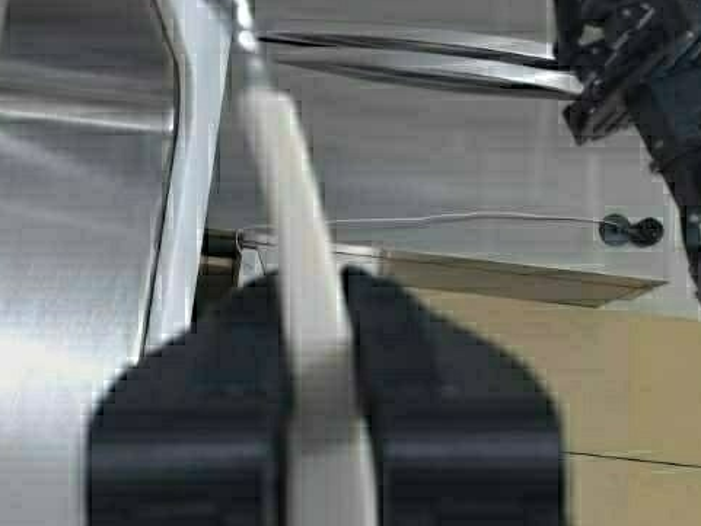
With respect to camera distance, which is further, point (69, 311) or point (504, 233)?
point (504, 233)

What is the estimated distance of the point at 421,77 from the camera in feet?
5.297

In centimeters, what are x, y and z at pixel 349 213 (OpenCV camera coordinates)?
(-0.2, -8.1, 158.5)

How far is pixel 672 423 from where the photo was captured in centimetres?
182.8

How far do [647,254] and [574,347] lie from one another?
1.023 feet

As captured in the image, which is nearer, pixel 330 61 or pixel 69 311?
pixel 69 311

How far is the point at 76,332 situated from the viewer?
0.620 metres

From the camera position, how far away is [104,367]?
62.3 centimetres

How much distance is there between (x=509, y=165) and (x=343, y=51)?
1.091 ft

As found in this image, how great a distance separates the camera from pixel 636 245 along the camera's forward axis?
62.81 inches

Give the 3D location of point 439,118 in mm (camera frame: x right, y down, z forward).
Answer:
(148, -240, 1615)

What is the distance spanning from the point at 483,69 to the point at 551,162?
19.1 centimetres

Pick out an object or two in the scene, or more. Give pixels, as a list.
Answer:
- white handle [315, 399]

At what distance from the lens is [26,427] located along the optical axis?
0.603 metres

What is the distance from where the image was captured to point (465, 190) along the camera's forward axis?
5.244ft

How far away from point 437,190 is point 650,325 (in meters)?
0.563

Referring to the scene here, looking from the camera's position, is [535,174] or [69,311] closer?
[69,311]

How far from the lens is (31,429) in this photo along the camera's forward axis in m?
0.603
